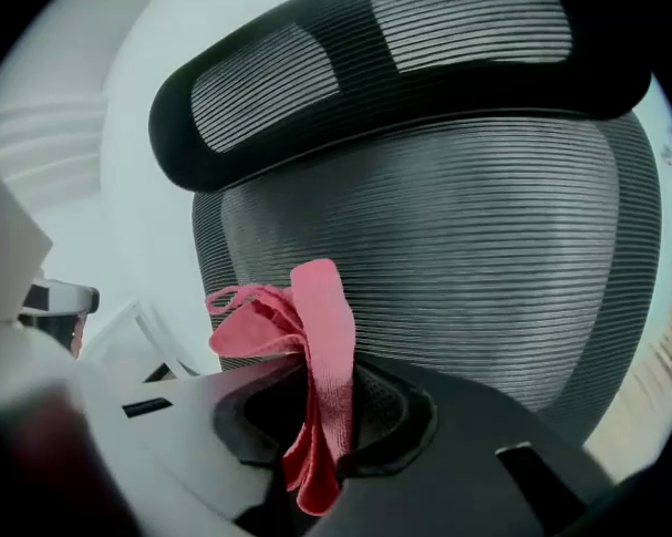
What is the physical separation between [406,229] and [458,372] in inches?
4.01

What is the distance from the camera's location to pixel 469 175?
0.07 m

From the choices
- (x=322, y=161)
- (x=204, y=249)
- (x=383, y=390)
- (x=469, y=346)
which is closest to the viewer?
(x=383, y=390)

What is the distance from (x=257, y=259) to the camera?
0.505 feet

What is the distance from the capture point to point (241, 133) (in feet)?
0.32

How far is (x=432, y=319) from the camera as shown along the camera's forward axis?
0.09 meters

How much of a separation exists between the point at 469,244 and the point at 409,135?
74 millimetres

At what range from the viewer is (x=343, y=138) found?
0.10m

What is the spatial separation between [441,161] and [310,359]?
13.2 cm

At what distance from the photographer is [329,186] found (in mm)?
112

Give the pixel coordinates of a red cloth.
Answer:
(299,321)

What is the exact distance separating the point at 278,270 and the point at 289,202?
60mm

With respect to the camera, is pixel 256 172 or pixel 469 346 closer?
pixel 469 346

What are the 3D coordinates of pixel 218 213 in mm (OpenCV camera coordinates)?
(-144, -69, 174)

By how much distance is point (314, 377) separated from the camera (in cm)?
7.9

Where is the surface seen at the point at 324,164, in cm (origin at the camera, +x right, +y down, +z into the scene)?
(-0.8, -7.6, 11.0)

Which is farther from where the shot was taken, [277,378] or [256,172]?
[256,172]

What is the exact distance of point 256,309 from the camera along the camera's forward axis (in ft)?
0.39
